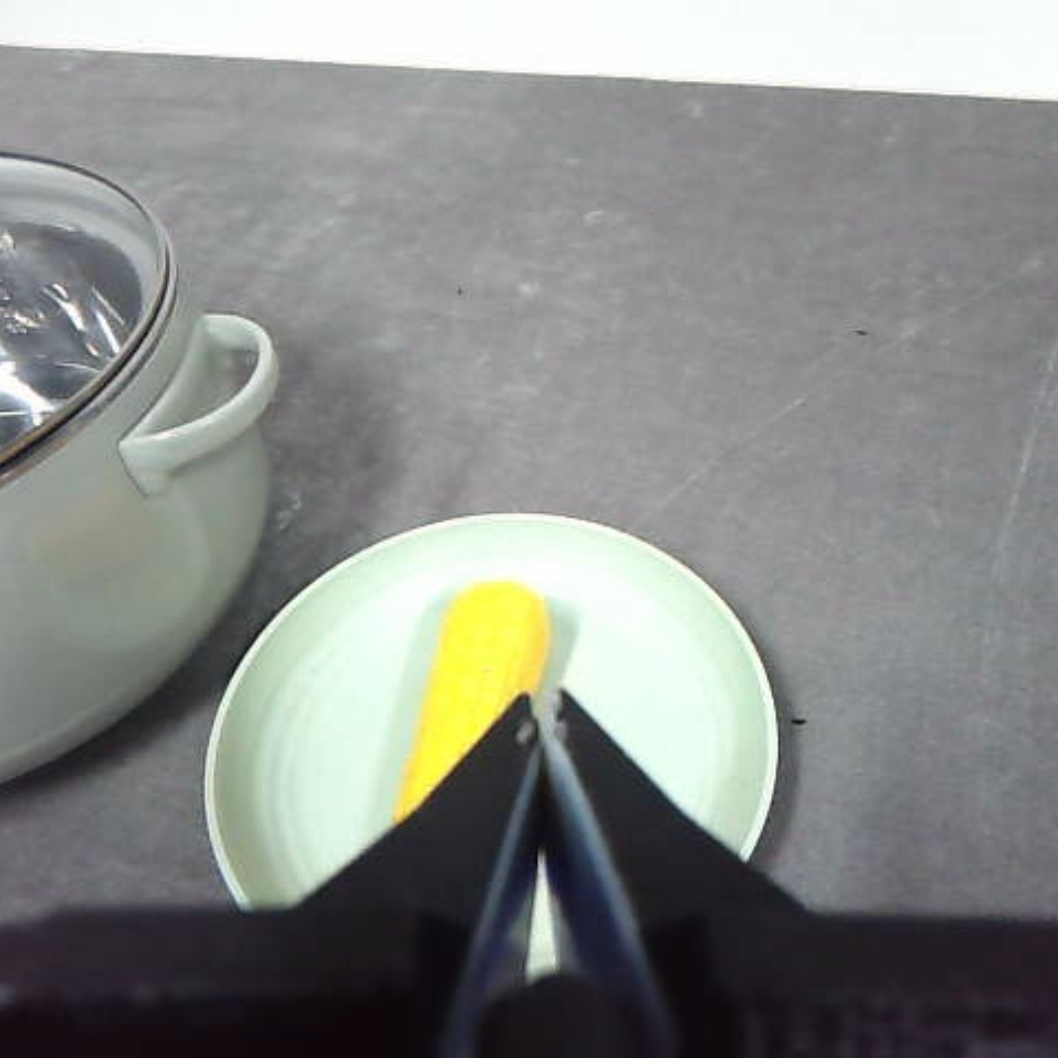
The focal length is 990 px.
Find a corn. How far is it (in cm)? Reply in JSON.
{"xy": [466, 686], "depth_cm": 34.3}
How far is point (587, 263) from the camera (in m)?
0.582
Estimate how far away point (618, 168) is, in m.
0.652
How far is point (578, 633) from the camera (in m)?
0.398
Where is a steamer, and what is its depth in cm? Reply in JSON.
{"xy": [1, 532], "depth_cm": 29.3}
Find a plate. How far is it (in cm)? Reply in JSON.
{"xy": [331, 706], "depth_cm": 38.2}
